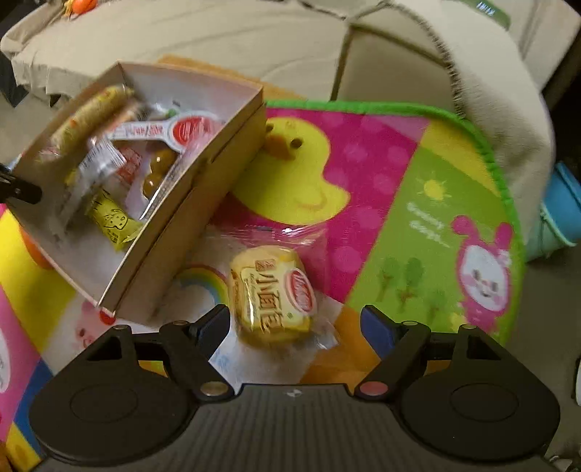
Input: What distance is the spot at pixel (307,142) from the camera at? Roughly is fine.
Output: It's roughly 23 centimetres from the lens.
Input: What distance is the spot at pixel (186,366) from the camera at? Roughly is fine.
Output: It's roughly 6 centimetres from the lens.
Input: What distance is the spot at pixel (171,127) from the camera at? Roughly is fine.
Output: It's roughly 19 centimetres from the lens.
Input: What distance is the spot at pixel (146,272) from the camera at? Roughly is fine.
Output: It's roughly 15 centimetres from the lens.
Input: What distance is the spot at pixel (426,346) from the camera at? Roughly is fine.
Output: It's roughly 8 centimetres from the lens.
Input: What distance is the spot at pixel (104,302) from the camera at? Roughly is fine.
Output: It's roughly 12 centimetres from the lens.
